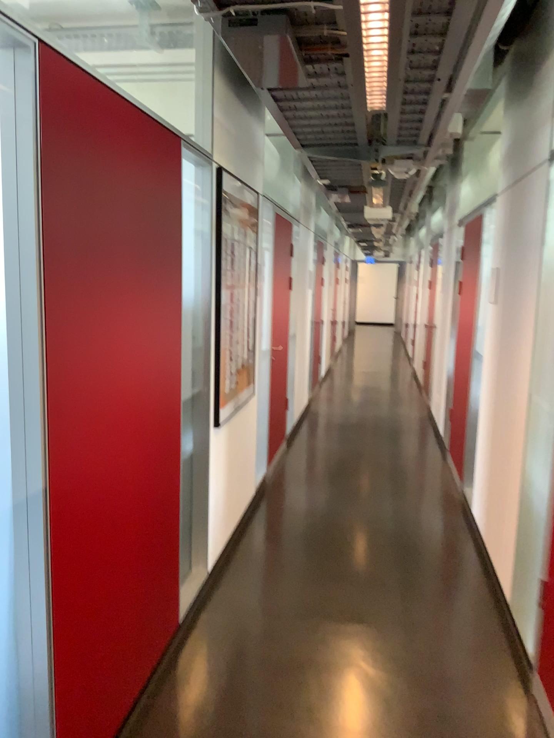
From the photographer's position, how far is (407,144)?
323 cm

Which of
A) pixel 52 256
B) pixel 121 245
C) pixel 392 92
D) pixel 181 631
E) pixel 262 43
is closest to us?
pixel 52 256

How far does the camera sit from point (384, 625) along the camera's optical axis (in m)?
2.88

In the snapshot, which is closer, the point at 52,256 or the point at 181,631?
the point at 52,256

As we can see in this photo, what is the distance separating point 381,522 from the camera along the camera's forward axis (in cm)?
408

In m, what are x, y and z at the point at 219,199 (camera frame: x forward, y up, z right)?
(3.11, 0.82, -0.29)

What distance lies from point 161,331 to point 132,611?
40.8 inches

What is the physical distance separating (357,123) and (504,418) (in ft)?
5.18

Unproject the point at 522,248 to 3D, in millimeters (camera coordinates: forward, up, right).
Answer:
(2918, 537, 1170)

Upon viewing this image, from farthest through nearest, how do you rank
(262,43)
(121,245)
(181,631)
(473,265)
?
(473,265), (181,631), (121,245), (262,43)

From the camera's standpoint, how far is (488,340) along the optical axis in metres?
3.71

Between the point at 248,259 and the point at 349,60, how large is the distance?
190 cm

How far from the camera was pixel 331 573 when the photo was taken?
11.0ft

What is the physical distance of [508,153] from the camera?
3154 mm

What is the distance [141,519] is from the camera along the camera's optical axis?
229 cm

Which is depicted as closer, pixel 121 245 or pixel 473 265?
pixel 121 245

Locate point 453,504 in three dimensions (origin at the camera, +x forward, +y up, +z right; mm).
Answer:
(4367, -1022, 1259)

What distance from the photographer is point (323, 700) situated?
236 centimetres

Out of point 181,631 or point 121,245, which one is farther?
point 181,631

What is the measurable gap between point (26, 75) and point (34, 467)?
3.18 feet

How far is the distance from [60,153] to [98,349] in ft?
1.81

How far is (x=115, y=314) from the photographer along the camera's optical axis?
192cm

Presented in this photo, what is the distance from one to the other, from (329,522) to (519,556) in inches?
62.9
